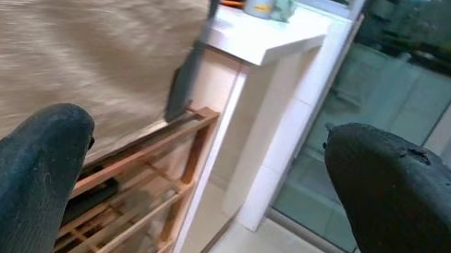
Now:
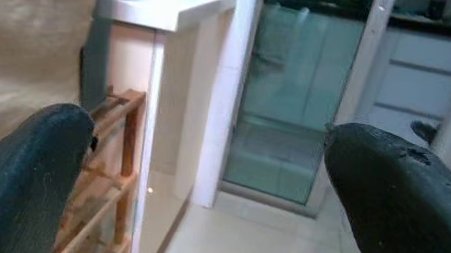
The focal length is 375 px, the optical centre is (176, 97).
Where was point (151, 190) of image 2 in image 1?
[203, 200]
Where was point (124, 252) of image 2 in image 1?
[166, 250]
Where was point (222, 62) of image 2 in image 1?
[296, 95]
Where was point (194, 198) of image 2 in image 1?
[240, 217]
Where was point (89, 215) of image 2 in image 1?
[146, 210]
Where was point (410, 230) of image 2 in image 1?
on the gripper
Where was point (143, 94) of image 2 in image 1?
[217, 114]
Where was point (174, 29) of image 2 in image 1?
[259, 63]
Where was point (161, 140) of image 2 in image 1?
[223, 158]
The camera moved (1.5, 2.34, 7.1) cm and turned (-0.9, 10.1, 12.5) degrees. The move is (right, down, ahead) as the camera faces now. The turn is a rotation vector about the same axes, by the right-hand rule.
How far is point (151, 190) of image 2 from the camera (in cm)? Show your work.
In image 1: (203, 200)
Lens distortion: small
Without the rotation = (203, 200) rotated by (0.9, -10.1, -12.5) degrees = (158, 192)
Shift in x = 158 - 151 = 7 px, too small to triangulate
Depth: about 82.5 cm
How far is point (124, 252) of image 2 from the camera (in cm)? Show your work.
In image 1: (166, 250)
Lens distortion: small
Without the rotation = (166, 250) rotated by (0.9, -10.1, -12.5) degrees = (133, 251)
Shift in x = 133 - 124 = 9 px, too small to triangulate
Depth: about 82.5 cm
